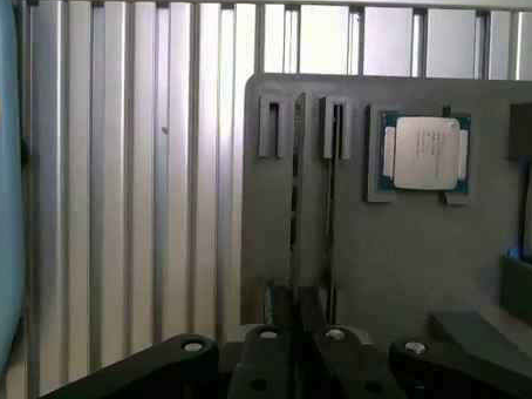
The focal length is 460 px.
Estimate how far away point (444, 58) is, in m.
0.284
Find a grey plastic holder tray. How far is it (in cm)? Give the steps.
Position in the image: (413, 255)
Edge pixels: (244, 210), (518, 227)
Span in the image = sqrt((518 - 244)^2 + (227 - 210)^2) = 275 px
Real span ≈ 16.9 cm
Depth = focal length * real span / span in the image = 460 * 16.9 / 275 = 28.3 cm
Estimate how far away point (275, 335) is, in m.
0.112
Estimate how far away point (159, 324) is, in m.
0.292
